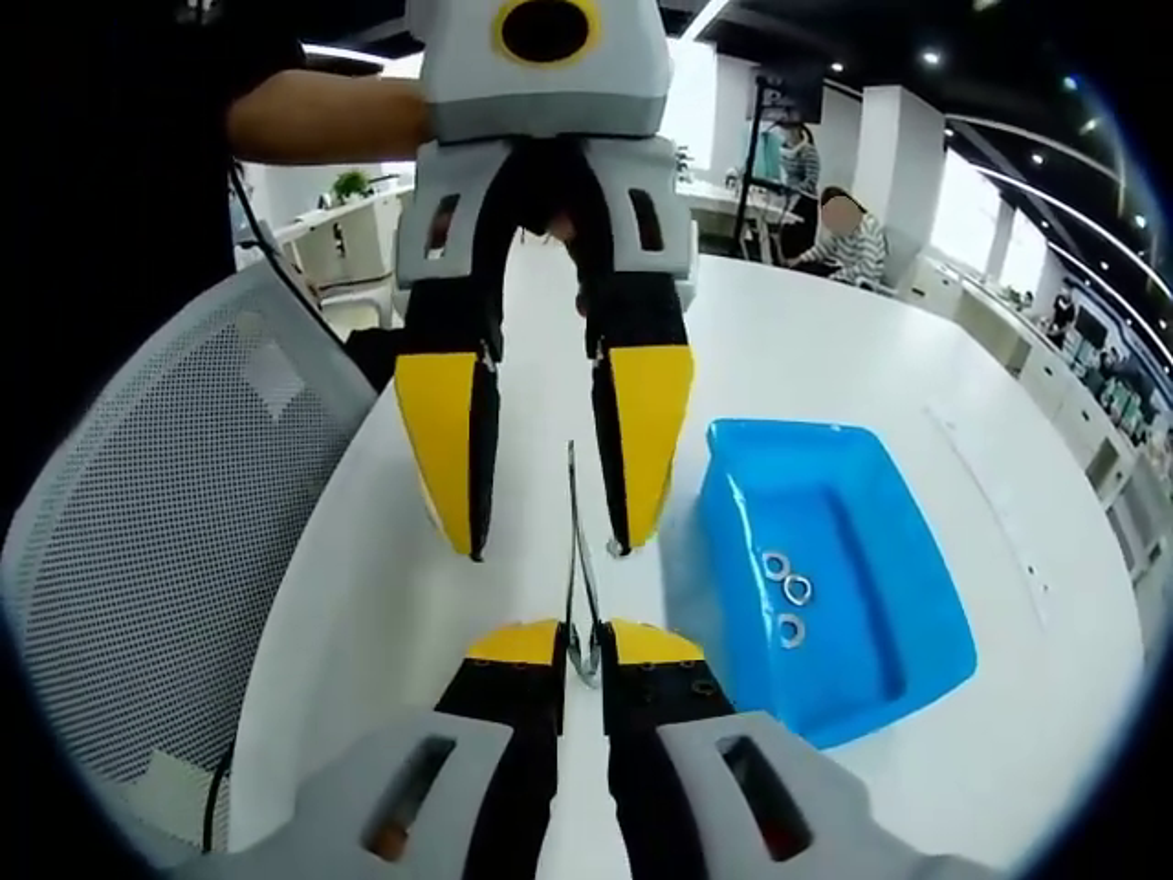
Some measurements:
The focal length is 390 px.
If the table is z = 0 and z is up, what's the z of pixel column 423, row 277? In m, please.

0.149 meters

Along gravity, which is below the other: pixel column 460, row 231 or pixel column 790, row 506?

pixel column 790, row 506

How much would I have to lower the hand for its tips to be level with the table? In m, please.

0.047 meters

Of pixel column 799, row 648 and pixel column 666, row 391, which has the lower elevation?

pixel column 799, row 648

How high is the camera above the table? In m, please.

0.179 meters

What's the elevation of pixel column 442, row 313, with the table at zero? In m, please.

0.142 meters

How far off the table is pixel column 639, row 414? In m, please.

0.123 meters

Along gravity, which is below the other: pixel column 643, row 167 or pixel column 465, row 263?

pixel column 465, row 263

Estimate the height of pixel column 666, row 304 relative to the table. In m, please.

0.141 meters

